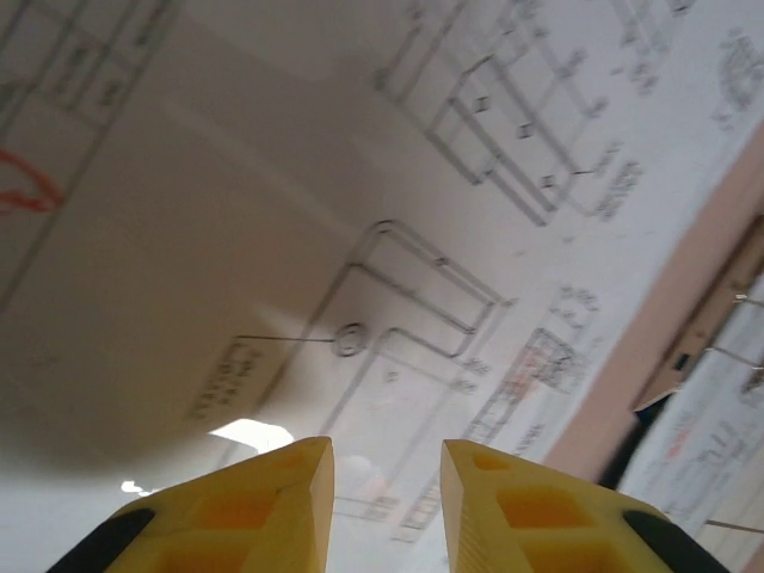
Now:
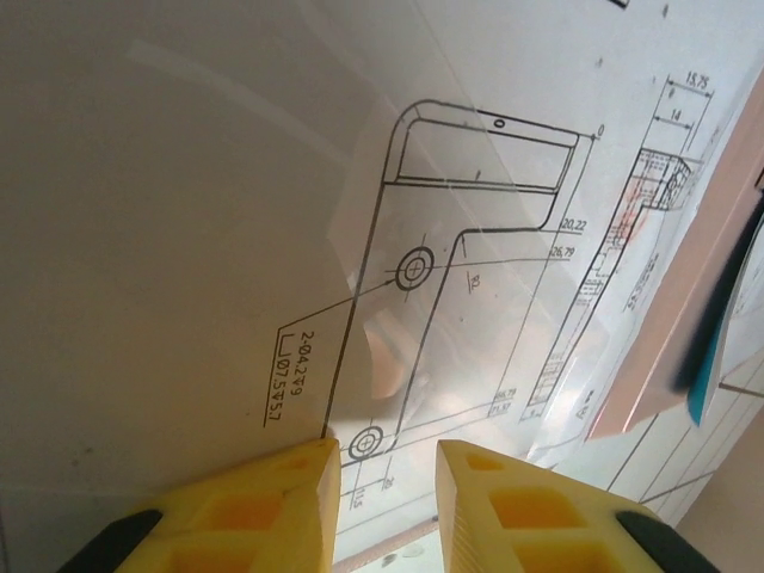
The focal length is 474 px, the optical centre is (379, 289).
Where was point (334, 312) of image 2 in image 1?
moved
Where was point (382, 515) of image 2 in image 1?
out of view
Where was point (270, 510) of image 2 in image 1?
on the gripper
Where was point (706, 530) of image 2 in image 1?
out of view
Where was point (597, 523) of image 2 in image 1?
on the gripper
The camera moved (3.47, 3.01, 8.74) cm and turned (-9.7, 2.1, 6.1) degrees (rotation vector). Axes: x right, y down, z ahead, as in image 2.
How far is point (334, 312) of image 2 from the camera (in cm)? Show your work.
In image 1: it moved, so can't triangulate
Depth ≈ 7.3 cm
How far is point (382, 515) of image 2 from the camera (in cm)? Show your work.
In image 1: out of view, so can't triangulate
Depth ≈ 11.0 cm
